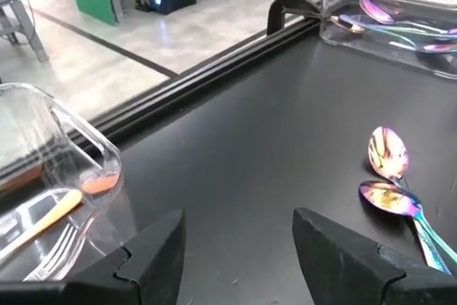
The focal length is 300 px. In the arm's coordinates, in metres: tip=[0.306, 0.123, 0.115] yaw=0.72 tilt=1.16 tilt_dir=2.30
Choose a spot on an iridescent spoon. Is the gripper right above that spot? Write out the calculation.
Iridescent spoon: pixel (391, 198)
Where the gripper would land: below the picture
Gap right in the picture ≈ 0.134 m
Gap up in the picture ≈ 0.097 m
Picture right, in the arm's axes = (cos(yaw), sin(yaw)) = (cos(0.72), sin(0.72)) = (0.752, 0.659)
Picture up, in the arm's axes = (-sin(yaw), cos(yaw)) = (-0.659, 0.752)
Move = gap right × picture right + gap up × picture up = 0.134 × (0.752, 0.659) + 0.097 × (-0.659, 0.752) = (0.037, 0.161) m
Goal = tip + move = (0.306, 0.123) + (0.037, 0.161) = (0.343, 0.284) m
Distance to move = √(0.037² + 0.161²) = 0.165 m
Lined up (within 0.02 m)? 0.165 ≥ 0.02, so no
